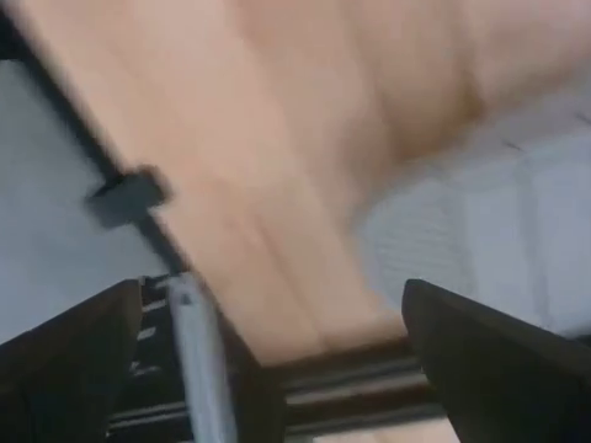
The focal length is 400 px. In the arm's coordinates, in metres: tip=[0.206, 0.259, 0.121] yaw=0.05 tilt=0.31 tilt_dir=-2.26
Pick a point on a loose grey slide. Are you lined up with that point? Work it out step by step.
Loose grey slide: at (516, 234)
Spot straight below the gripper: (311, 128)
Error right in the image ≈ 0.085 m
Error up in the image ≈ -0.013 m
Image right, in the arm's axes = (cos(yaw), sin(yaw)) = (cos(0.05), sin(0.05)) = (0.999, 0.050)
Image up, in the arm's axes = (-sin(yaw), cos(yaw)) = (-0.050, 0.999)
Move = error right × image right + error up × image up = 0.085 × (0.999, 0.050) + (-0.013) × (-0.050, 0.999) = (0.086, -0.009) m
New position = tip + move = (0.206, 0.259) + (0.086, -0.009) = (0.292, 0.250) m
Distance to move = √(0.086² + (-0.009)²) = 0.086 m
Lined up (within 0.02 m)? 0.086 ≥ 0.02, so no
